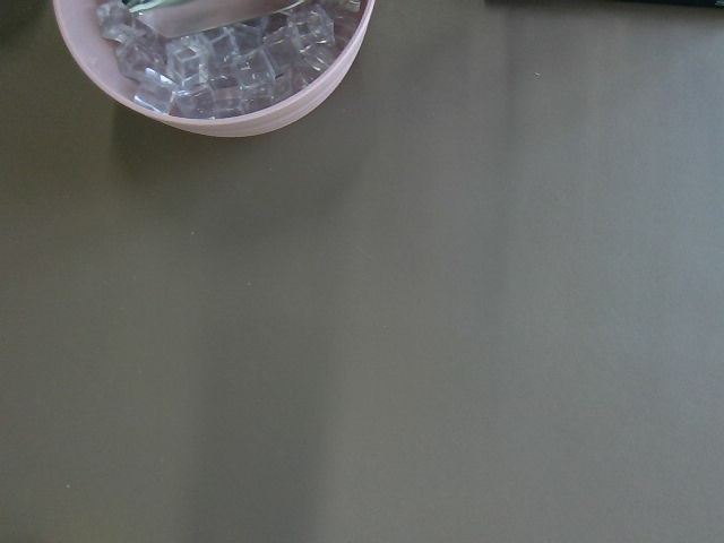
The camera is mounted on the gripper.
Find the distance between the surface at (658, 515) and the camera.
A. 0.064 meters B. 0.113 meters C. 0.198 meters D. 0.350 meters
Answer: D
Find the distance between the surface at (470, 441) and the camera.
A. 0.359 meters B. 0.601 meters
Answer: A
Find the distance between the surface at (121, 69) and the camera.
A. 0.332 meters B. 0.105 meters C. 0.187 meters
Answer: A
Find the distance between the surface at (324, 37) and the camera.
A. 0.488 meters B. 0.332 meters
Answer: B
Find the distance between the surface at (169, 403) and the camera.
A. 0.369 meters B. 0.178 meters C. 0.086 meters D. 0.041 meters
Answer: A
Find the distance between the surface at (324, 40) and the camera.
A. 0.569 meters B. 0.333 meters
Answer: B
